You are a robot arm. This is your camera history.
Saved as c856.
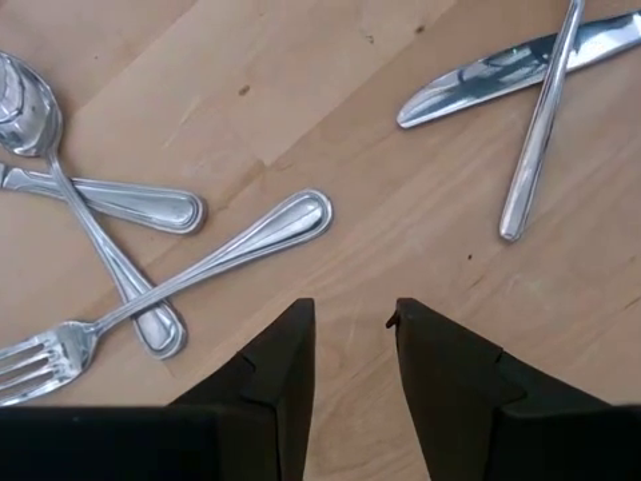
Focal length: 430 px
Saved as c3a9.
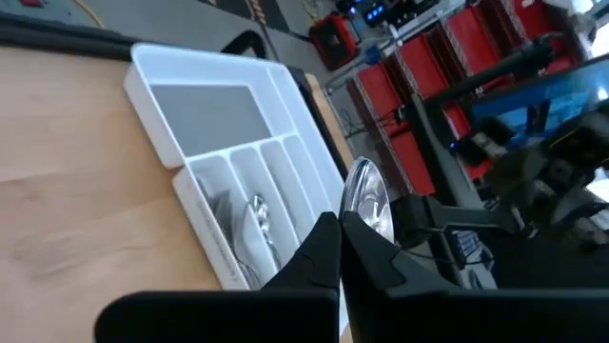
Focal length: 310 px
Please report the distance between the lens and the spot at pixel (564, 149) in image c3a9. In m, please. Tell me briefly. It's roughly 0.338 meters from the lens.
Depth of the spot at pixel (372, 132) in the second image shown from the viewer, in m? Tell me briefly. Somewhere near 2.572 meters.
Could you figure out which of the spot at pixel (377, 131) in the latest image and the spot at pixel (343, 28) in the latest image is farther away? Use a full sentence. The spot at pixel (343, 28) in the latest image is further away.
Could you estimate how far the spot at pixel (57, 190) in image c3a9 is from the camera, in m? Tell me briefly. I'd estimate 0.240 meters.
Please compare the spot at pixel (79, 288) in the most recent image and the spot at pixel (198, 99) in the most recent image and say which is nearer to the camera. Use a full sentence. It looks like the spot at pixel (79, 288) in the most recent image is nearer.
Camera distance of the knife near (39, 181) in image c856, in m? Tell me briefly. Its depth is about 0.211 meters.
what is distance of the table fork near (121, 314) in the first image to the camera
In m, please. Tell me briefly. Looks like 0.194 meters.
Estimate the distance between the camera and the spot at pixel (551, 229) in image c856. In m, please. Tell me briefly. Depth: 0.173 meters.
